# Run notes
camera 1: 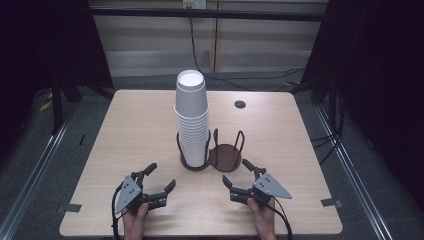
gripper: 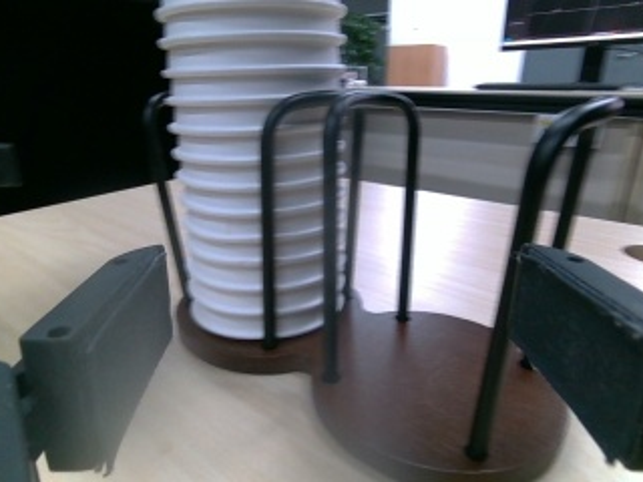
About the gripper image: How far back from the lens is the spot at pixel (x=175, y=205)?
Roughly 48.0 cm

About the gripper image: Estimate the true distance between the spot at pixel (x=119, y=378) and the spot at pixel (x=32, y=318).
Roughly 23.6 cm

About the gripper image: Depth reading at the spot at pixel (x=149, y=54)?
Roughly 126.8 cm

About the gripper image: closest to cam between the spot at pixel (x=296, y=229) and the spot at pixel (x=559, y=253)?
The spot at pixel (x=559, y=253)

